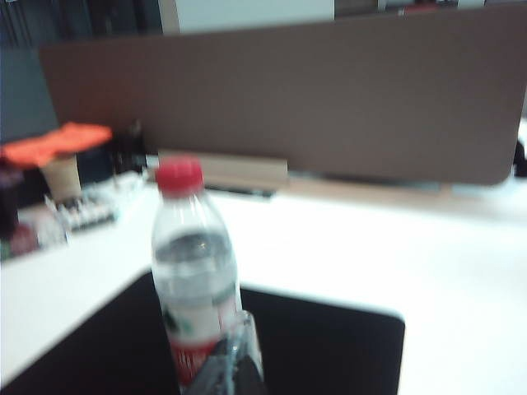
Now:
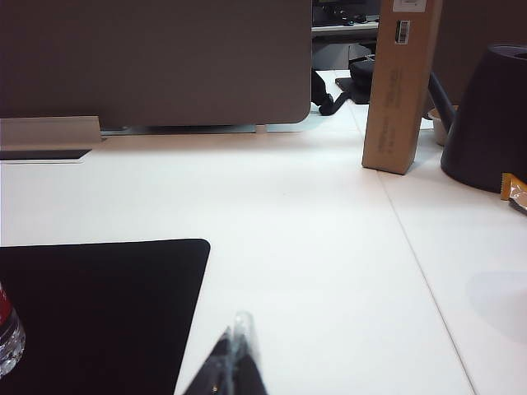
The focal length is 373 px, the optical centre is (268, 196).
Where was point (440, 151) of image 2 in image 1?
out of view
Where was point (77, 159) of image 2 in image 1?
[267, 198]
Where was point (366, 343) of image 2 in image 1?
out of view
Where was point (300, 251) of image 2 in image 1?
[510, 359]
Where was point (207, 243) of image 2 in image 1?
[403, 323]
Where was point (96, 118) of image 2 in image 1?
[285, 161]
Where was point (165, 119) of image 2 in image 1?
[347, 169]
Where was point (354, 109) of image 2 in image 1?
out of view
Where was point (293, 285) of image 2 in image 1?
out of view
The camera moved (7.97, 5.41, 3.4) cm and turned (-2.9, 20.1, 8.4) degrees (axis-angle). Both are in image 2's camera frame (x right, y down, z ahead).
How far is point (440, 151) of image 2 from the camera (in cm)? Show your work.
Match in image 1: out of view, so can't triangulate
Depth by eye ≈ 64.0 cm
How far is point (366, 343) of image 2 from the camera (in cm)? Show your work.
Match in image 1: out of view, so can't triangulate
Depth by eye ≈ 29.3 cm
